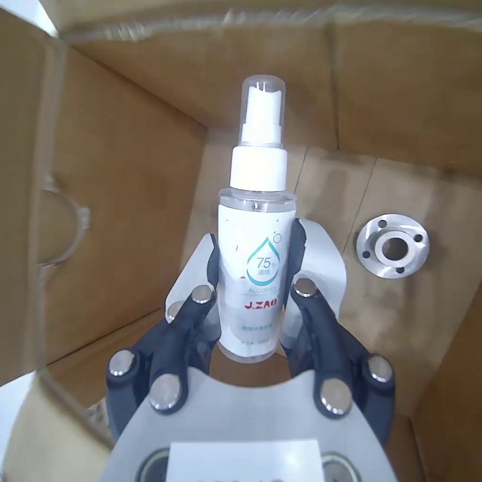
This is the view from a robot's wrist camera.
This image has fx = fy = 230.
Q: Sweeping your eyes across the image from left to right, which do you reach first, the round metal flange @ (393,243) or the small spray bottle @ (257,210)? Format: JSON
A: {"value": "the small spray bottle"}
Q: A hand reaching in from which edge of the photo is more likely to knock the round metal flange, right or left? Format: JSON
A: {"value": "right"}
Q: A helper must lay a rope straight from the camera to one object. Which requires the shortest rope, the round metal flange or the small spray bottle @ (257,210)? Format: JSON
A: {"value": "the small spray bottle"}
Q: Suppose the round metal flange were placed in the small spray bottle @ (257,210)'s spot. Would it appear smaller in the camera image than it does now? Format: JSON
A: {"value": "no"}
